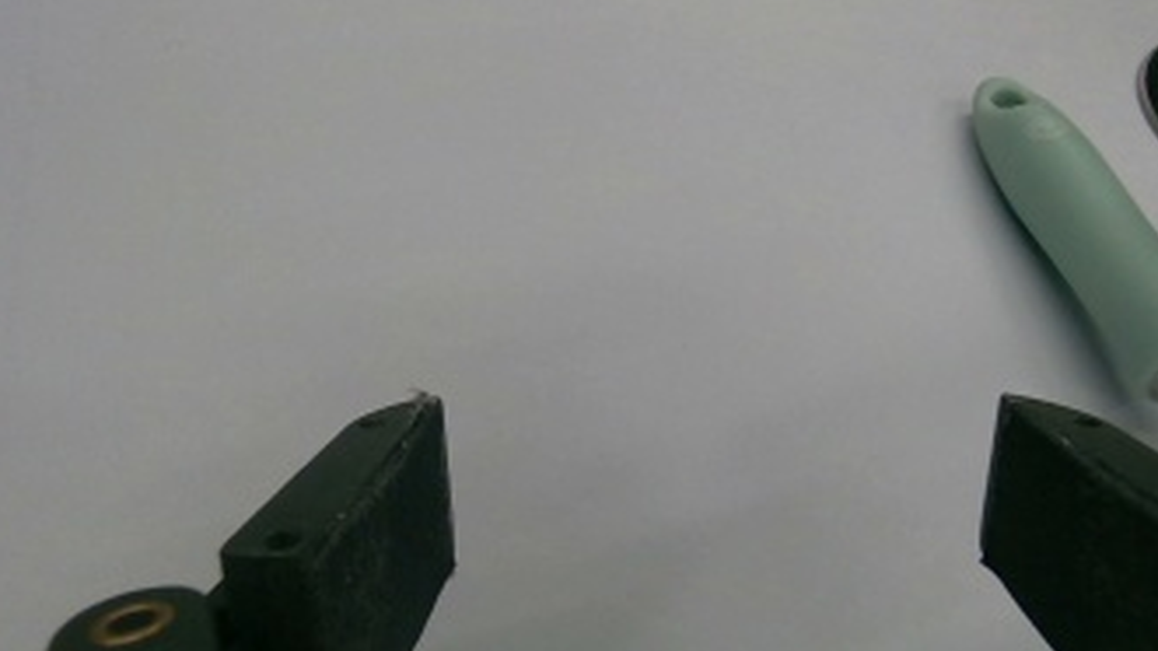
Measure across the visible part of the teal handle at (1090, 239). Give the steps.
True span ≈ 2.3 cm
Edges: (1058, 265), (1135, 204)
Span in pixels = sqrt((1135 - 1058)^2 + (265 - 204)^2) = 98 px
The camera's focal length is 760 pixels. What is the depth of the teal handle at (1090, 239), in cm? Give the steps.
Distance = focal length * true span / span in pixels = 760 * 2.3 / 98 = 17.8 cm
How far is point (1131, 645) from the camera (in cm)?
7.3
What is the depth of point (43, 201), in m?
0.187
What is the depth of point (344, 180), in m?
0.201
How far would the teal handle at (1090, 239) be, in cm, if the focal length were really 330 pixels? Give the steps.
Distance = focal length * true span / span in pixels = 330 * 2.3 / 98 = 7.7 cm
